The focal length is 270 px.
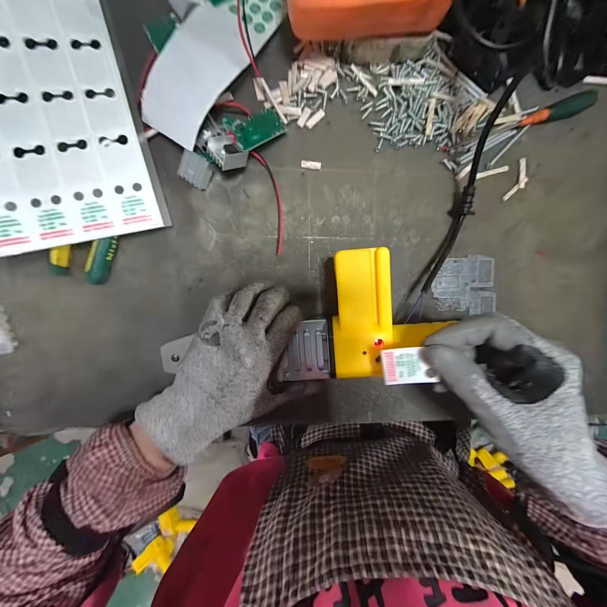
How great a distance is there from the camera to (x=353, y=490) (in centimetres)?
25.9

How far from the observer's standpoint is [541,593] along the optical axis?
183 millimetres

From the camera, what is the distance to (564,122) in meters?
0.276

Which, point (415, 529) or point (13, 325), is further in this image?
point (13, 325)

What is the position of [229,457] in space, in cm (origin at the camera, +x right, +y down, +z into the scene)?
(-29.7, 62.1, 108.7)

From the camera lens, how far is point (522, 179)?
27.8 cm

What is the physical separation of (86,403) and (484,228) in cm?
45.2

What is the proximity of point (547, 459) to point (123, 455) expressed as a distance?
29.9 cm

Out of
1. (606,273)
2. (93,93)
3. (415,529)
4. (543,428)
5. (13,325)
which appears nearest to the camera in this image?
(543,428)

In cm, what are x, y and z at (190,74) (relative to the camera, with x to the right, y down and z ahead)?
(-9.6, -19.5, 22.9)

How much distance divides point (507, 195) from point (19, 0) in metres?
0.465

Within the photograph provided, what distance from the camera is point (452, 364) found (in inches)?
7.17

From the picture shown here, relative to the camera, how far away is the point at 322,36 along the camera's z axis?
0.721 feet

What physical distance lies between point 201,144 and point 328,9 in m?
0.140

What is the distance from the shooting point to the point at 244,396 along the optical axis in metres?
0.230

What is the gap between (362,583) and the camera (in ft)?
0.639

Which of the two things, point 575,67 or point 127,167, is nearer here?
point 127,167

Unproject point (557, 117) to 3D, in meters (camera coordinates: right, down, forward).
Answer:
(0.251, -0.184, 0.267)

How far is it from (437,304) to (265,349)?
18.9 cm

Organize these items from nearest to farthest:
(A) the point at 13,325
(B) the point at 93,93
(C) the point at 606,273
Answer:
1. (B) the point at 93,93
2. (A) the point at 13,325
3. (C) the point at 606,273

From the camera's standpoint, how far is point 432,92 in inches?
10.36

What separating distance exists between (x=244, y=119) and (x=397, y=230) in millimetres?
184

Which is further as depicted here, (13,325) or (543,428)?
(13,325)
